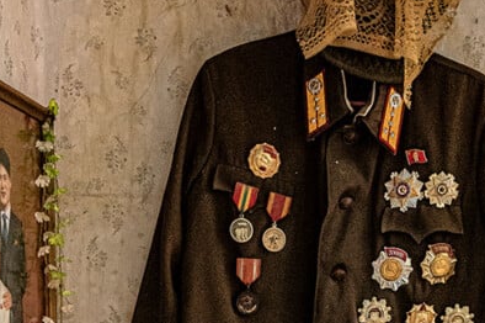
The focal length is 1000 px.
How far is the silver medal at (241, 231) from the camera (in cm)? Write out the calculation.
Endpoints: (241, 215), (241, 244)
True size ≈ 6.2 cm
Size in the image = 244 - 215 = 29 px
Distance from the camera = focal length · true size / size in the image = 1000 · 6.2 / 29 = 213.8 cm
